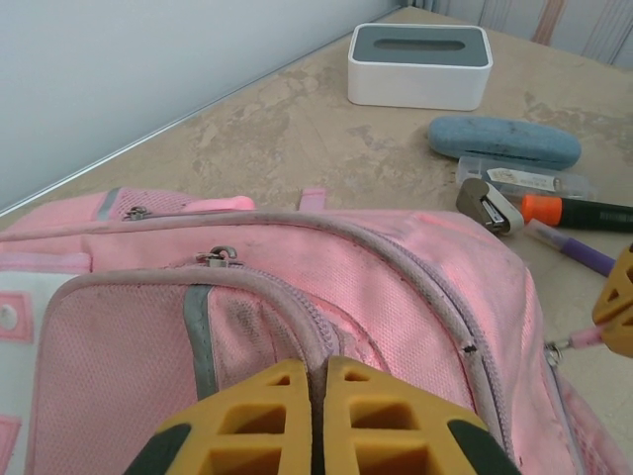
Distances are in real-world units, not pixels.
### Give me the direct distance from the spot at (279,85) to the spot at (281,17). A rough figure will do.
Approximately 164 mm

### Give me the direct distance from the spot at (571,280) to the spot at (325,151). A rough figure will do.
Approximately 288 mm

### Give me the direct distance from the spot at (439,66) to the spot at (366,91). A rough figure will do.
Approximately 96 mm

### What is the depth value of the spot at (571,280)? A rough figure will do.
Approximately 339 mm

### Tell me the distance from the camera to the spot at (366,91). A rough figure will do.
Approximately 514 mm

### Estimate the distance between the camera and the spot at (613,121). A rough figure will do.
Approximately 482 mm

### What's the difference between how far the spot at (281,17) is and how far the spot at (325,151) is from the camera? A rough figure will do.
Approximately 180 mm

